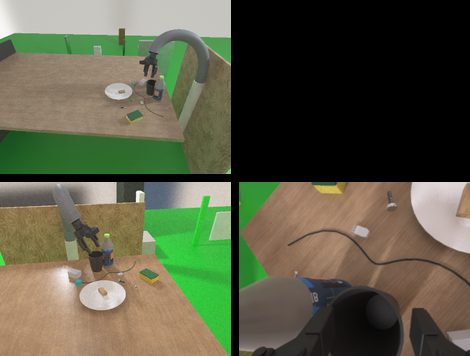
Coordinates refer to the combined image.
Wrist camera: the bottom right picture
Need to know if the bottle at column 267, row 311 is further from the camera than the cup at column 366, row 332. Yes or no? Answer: no
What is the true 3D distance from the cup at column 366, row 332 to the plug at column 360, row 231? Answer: It's about 17 centimetres.
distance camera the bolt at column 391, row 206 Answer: The depth is 23 centimetres.
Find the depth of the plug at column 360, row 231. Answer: Roughly 26 centimetres.
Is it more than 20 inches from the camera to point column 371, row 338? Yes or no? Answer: no
